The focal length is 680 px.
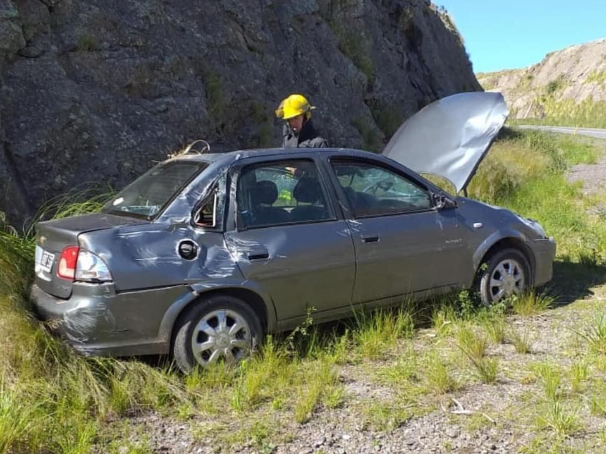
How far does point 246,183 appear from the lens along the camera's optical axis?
4.91 metres

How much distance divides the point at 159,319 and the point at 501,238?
3089 mm

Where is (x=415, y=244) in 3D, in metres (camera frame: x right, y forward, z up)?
(0.90, 5.42, -0.14)

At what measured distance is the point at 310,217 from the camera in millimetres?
5074

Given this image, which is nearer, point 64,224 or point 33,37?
point 64,224

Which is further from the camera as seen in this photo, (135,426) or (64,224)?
(64,224)

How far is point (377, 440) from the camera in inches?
148

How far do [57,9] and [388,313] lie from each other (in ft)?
22.9

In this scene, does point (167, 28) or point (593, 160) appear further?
point (593, 160)

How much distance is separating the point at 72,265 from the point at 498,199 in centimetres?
928

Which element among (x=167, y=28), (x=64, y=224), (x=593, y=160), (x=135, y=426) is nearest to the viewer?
(x=135, y=426)

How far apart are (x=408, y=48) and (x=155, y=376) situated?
1845 cm

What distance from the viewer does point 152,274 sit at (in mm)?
4326

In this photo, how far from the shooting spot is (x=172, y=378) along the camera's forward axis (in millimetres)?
4357

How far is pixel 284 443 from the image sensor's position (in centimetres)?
375

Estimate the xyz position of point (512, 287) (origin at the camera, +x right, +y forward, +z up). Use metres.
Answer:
(1.86, 6.03, -0.54)

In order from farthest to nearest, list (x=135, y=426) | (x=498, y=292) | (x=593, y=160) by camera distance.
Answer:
1. (x=593, y=160)
2. (x=498, y=292)
3. (x=135, y=426)

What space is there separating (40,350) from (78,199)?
414 centimetres

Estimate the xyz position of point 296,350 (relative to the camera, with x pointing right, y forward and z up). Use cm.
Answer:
(-5, 493, -90)

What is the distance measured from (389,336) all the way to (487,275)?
1188 millimetres

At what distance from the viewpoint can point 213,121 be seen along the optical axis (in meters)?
10.7

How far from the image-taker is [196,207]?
468 cm

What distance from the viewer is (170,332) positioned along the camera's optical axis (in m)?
4.39
